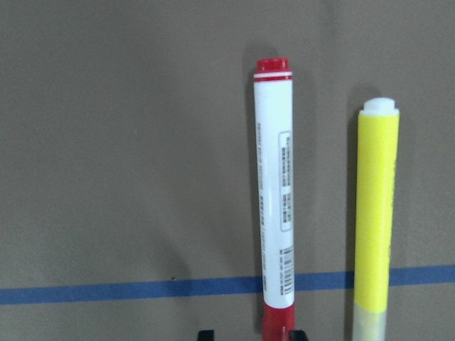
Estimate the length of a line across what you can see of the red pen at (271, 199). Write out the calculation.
True size ≈ 1.5 cm
Endpoints: (259, 199), (293, 199)
Size in the image = 293 - 259 = 34 px
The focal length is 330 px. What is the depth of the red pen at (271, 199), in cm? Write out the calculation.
Depth = focal length · true size / size in the image = 330 · 1.5 / 34 = 14.6 cm
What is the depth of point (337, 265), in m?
0.168
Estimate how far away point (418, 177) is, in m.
0.152
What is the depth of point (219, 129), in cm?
15.1
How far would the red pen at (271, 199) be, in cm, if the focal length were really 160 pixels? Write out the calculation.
Depth = focal length · true size / size in the image = 160 · 1.5 / 34 = 7.1 cm
